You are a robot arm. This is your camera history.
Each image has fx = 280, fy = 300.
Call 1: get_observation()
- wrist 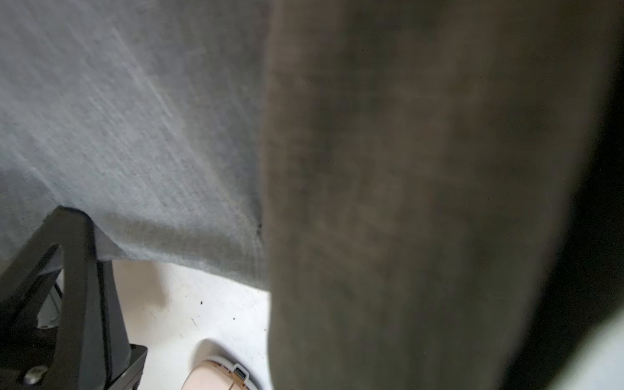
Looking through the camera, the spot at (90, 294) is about 130 mm away.
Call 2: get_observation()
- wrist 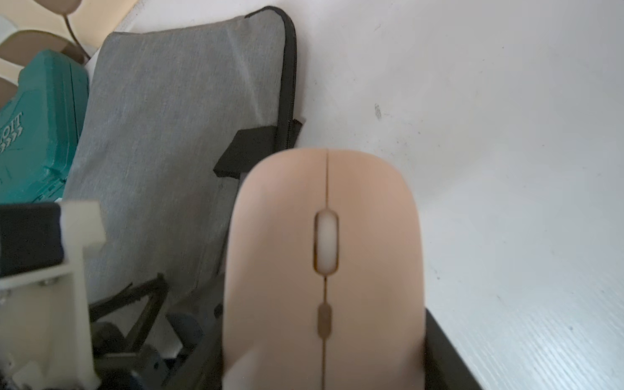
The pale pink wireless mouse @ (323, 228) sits 84 mm from the camera.
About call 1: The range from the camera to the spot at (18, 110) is 96 mm.
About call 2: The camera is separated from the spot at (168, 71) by 343 mm.
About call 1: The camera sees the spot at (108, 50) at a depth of 72 mm.
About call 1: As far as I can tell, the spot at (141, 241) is 122 mm from the camera.
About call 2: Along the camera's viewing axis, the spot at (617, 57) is 195 mm out.
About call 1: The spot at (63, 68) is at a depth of 78 mm.
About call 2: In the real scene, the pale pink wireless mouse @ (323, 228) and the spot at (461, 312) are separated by 176 mm, point to point.
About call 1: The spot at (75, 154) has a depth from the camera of 103 mm.
